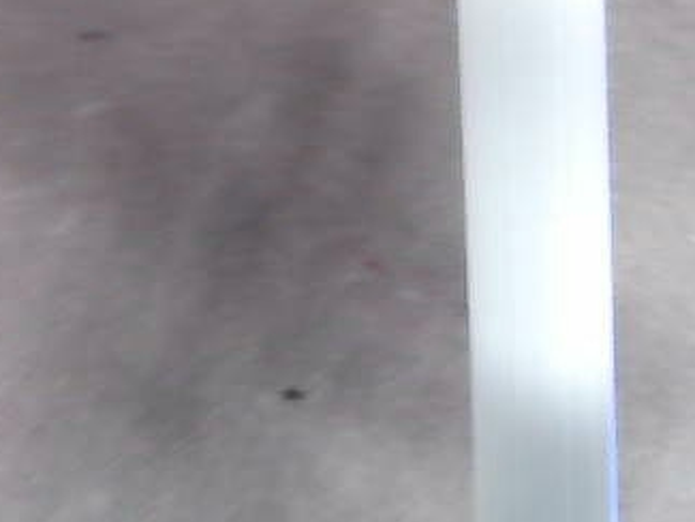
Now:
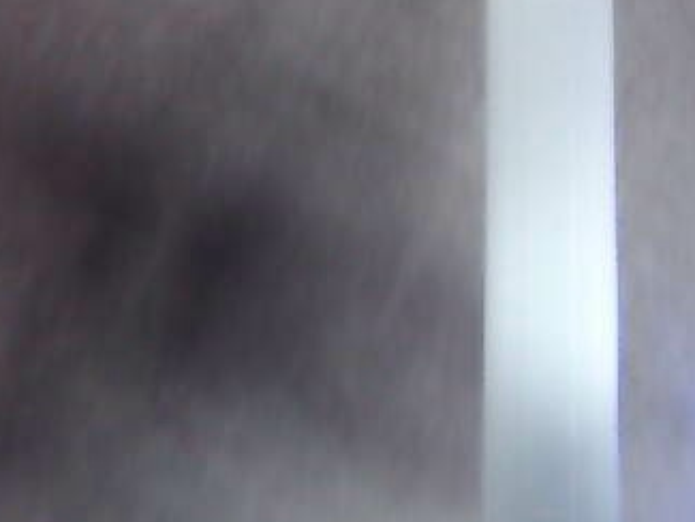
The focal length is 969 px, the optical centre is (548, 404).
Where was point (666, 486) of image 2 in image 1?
out of view
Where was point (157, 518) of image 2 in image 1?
[351, 345]
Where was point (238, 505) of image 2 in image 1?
[424, 330]
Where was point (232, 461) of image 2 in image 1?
[416, 287]
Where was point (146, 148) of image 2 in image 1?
out of view
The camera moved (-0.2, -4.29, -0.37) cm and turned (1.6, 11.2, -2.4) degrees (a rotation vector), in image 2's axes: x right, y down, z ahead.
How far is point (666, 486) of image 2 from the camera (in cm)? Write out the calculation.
Match in image 1: out of view, so can't triangulate
Depth by eye ≈ 26.7 cm
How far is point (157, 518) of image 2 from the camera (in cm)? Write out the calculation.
Match in image 1: (351, 345)
Lens distortion: small
Corrected for the turn = (351, 345) rotated by (-1.6, -11.2, 2.4) degrees = (146, 357)
Shift in y = 357 - 518 = -161 px
Pixels from centre = 357 - 404 = -47 px
Depth = (focal length × move down - pixels from centre × move ahead) / shift = (969 × (-4.29) - (-47) × (-0.37)) / (-161) = (-4157.01 - 17.39) / (-161) = -4174.4 / (-161) = 25.9 cm
